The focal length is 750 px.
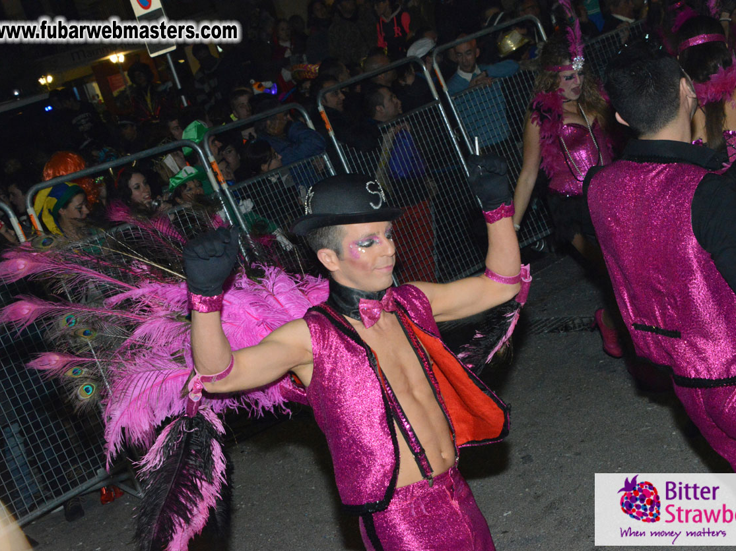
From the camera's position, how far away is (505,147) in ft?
23.8

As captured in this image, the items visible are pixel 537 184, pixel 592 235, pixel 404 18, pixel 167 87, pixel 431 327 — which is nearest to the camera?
pixel 431 327

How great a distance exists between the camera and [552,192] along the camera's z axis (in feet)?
17.2

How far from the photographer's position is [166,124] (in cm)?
835

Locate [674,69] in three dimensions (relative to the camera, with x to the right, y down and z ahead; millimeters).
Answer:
(1076, -723, 2615)

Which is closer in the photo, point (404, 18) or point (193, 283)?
point (193, 283)

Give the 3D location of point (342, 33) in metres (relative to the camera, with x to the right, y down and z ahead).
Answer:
(-0.34, -3.26, 10.09)

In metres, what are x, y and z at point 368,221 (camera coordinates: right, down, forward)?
(0.00, -0.18, 2.44)

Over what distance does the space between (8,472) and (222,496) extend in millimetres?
3476

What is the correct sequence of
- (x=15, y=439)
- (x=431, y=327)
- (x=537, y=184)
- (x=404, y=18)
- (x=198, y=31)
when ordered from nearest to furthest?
(x=431, y=327)
(x=15, y=439)
(x=537, y=184)
(x=404, y=18)
(x=198, y=31)

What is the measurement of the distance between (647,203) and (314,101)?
455cm

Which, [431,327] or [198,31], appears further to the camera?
[198,31]

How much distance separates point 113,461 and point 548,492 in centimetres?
294

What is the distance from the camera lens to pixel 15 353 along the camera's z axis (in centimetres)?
493

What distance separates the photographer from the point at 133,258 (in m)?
3.21

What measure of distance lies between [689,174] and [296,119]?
5.48m

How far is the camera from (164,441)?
255 centimetres

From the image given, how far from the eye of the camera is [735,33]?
23.5 feet

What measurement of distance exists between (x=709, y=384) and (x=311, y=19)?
9970mm

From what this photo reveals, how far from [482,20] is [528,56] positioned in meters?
1.75

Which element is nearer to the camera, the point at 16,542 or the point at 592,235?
the point at 592,235

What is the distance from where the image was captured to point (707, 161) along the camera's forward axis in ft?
8.10

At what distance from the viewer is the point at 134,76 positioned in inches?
469
